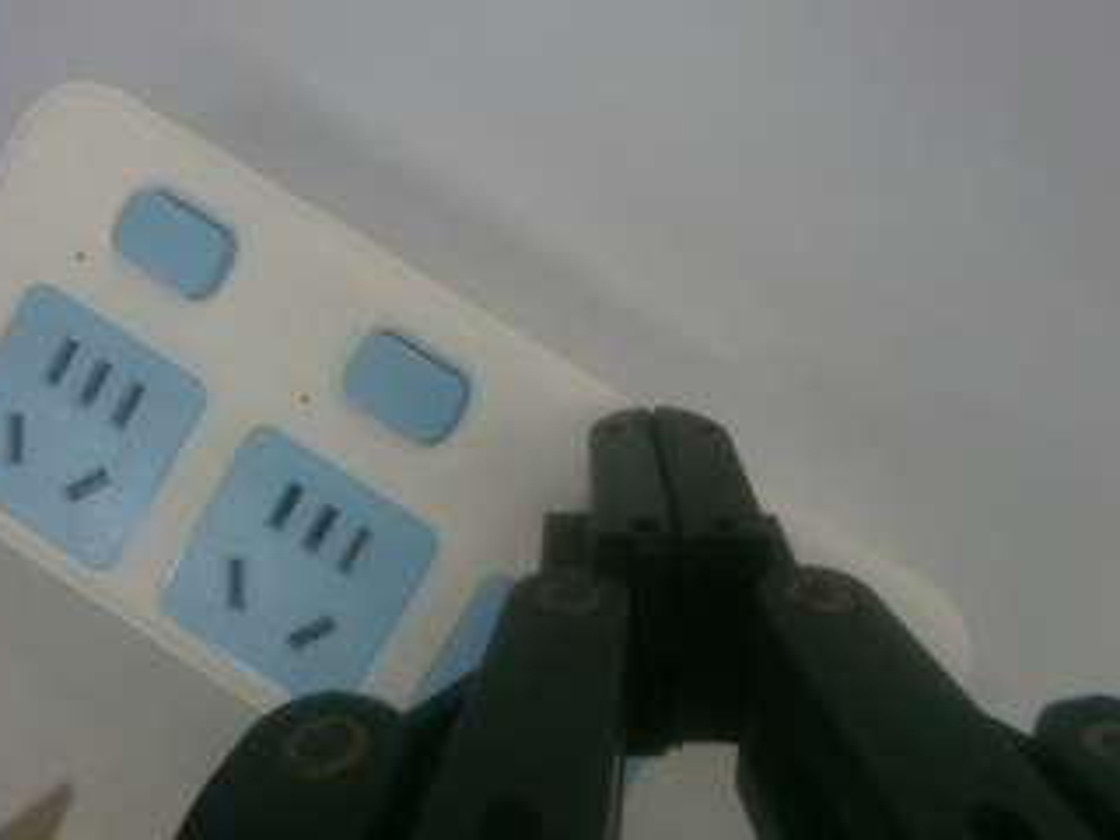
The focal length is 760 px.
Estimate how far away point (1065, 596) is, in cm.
13.5
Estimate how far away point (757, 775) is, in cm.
7.4
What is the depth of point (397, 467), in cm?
11.3
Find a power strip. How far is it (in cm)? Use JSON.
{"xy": [204, 404], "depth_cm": 11.5}
